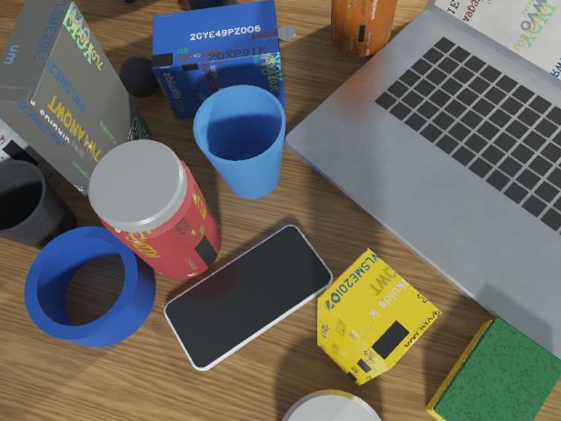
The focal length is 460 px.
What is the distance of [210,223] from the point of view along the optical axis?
387 mm

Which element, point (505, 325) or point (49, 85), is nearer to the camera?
point (49, 85)

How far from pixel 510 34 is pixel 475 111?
0.087 meters

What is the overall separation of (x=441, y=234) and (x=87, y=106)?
318mm

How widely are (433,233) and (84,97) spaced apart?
0.314 metres

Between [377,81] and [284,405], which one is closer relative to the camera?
[284,405]

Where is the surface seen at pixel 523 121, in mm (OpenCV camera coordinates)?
(235, -86, 452)

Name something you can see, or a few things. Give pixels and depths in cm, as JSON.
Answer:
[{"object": "box", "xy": [370, 318], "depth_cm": 22.4}, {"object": "sponge", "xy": [496, 390], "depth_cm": 34.1}]

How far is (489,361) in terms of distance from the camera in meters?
0.350

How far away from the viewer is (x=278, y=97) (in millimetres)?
479

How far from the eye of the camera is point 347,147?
45.6 cm

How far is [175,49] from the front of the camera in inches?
16.97

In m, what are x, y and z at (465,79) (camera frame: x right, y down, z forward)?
(0.188, -0.133, 0.476)

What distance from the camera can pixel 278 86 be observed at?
46.3 cm

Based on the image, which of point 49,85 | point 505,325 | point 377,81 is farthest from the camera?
point 377,81

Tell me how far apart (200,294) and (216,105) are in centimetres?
16.8

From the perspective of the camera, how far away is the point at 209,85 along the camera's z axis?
1.480 ft

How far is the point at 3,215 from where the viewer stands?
0.421 m
